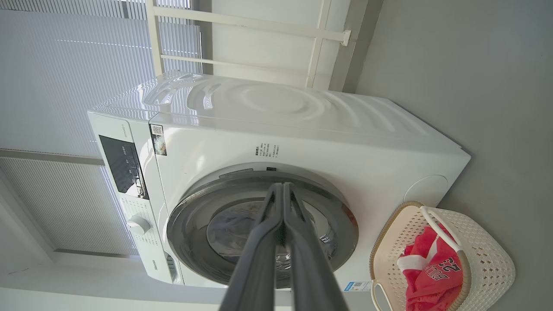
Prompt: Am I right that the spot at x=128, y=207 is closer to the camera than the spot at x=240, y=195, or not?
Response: No.

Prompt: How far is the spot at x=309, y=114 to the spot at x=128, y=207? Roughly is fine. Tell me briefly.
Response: The spot at x=309, y=114 and the spot at x=128, y=207 sit about 51 centimeters from each other.

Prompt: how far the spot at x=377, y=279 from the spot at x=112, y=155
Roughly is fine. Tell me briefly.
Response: The distance of the spot at x=377, y=279 from the spot at x=112, y=155 is about 71 centimeters.

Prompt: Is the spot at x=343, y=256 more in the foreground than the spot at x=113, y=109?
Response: No.

